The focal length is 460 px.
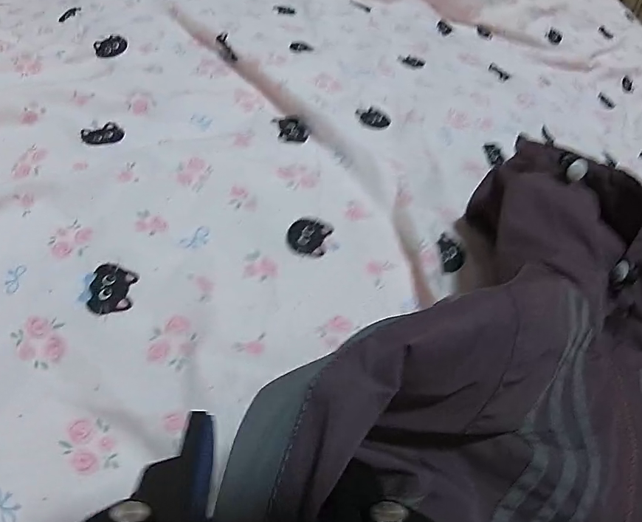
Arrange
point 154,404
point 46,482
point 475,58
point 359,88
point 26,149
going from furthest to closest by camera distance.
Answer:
point 475,58, point 359,88, point 26,149, point 154,404, point 46,482

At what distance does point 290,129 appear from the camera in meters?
0.34

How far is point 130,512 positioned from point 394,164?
31.6cm

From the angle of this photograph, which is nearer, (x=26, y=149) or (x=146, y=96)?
(x=26, y=149)

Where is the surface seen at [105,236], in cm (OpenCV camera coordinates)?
(-12.0, -1.6, 23.3)

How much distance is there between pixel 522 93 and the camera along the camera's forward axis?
1.646ft

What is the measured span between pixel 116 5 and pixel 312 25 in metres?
0.23

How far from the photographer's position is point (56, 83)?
314 millimetres

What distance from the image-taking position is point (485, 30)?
0.63 meters

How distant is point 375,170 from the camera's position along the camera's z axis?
332 millimetres

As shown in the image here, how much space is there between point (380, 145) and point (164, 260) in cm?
20.2

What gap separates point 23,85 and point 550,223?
1.350 feet

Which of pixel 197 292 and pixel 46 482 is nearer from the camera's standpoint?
pixel 46 482

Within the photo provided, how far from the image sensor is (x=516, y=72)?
547 millimetres

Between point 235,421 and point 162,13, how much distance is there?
0.46 metres

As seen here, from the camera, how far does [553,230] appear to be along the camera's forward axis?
249 millimetres

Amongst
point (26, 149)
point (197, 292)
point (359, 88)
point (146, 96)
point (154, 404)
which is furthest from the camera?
point (359, 88)

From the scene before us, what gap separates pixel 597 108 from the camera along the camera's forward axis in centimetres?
57.8

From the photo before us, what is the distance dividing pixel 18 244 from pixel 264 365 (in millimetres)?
156

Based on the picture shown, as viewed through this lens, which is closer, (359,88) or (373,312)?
(373,312)

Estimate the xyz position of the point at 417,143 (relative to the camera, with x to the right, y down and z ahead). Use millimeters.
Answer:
(84, -100, 372)

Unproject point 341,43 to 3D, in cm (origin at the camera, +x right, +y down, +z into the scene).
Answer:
(3.0, -24.4, 46.7)

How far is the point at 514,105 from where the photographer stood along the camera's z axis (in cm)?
47.5
